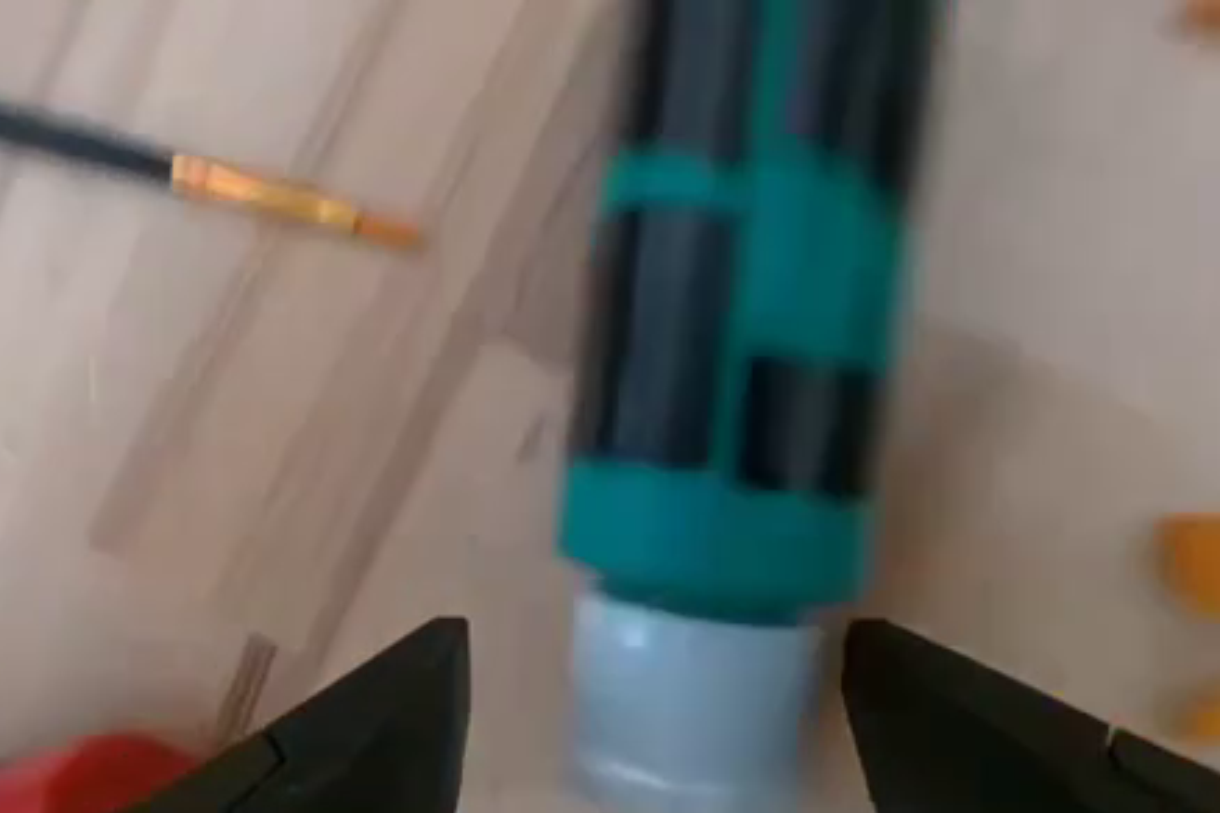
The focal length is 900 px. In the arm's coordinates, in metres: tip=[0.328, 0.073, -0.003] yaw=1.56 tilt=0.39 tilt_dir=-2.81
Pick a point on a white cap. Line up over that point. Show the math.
White cap: pixel (694, 686)
Spot straight below the gripper: (664, 665)
Offset right in the picture ≈ 0.004 m
Offset up in the picture ≈ 0.000 m
Picture right, in the arm's axes = (cos(yaw), sin(yaw)) = (cos(1.56), sin(1.56)) = (0.011, 1.000)
Picture up, in the arm's axes = (-sin(yaw), cos(yaw)) = (-1.000, 0.011)
Move = offset right × picture right + offset up × picture up = 0.004 × (0.011, 1.000) + 0.000 × (-1.000, 0.011) = (0.000, 0.004) m
Goal = tip + move = (0.328, 0.073) + (0.000, 0.004) = (0.328, 0.077) m
Length of the move = √(0.000² + 0.004²) = 0.004 m
Already lined up (within 0.02 m)? 0.004 < 0.02, so yes
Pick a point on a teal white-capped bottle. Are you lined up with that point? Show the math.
Teal white-capped bottle: pixel (720, 505)
Spot straight below the gripper: (664, 665)
Offset right in the picture ≈ 0.006 m
Offset up in the picture ≈ 0.019 m
Picture right, in the arm's axes = (cos(yaw), sin(yaw)) = (cos(1.56), sin(1.56)) = (0.011, 1.000)
Picture up, in the arm's axes = (-sin(yaw), cos(yaw)) = (-1.000, 0.011)
Move = offset right × picture right + offset up × picture up = 0.006 × (0.011, 1.000) + 0.019 × (-1.000, 0.011) = (-0.019, 0.006) m
Goal = tip + move = (0.328, 0.073) + (-0.019, 0.006) = (0.309, 0.079) m
Length of the move = √((-0.019)² + 0.006²) = 0.01992 m
Lined up (within 0.02 m)? 0.01992 < 0.02, so yes
